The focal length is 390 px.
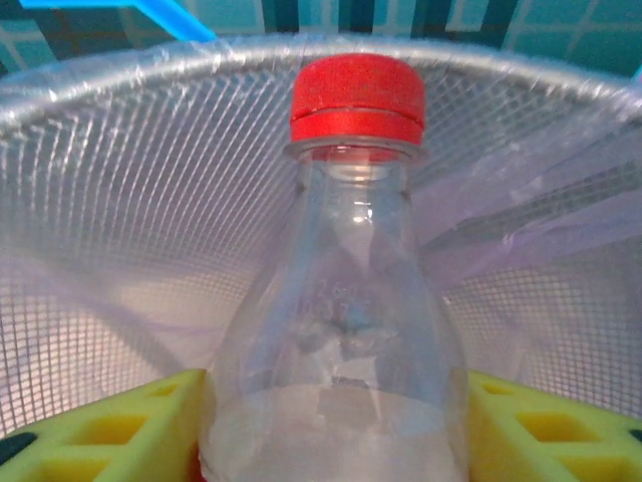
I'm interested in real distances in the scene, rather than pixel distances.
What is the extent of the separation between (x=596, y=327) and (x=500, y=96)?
89mm

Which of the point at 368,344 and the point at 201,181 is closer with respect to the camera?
the point at 368,344

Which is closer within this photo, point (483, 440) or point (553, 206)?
point (483, 440)

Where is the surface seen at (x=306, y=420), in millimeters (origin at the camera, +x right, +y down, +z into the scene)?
(-3, 29, 65)

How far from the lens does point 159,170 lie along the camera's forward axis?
0.410ft

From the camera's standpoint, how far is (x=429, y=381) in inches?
2.78

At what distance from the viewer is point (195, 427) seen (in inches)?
3.13

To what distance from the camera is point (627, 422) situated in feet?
0.214

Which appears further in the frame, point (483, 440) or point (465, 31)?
point (465, 31)

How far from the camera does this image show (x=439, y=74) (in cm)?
11.2

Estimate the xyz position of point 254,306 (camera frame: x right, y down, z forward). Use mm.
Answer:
(-14, 12, 78)

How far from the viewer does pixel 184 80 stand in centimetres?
11.0

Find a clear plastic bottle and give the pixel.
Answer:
(351, 301)

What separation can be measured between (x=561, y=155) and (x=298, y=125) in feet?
0.263

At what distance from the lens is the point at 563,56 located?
0.242 m

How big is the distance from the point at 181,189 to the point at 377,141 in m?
0.080

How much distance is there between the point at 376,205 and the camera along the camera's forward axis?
79mm

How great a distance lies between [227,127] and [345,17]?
0.144 metres
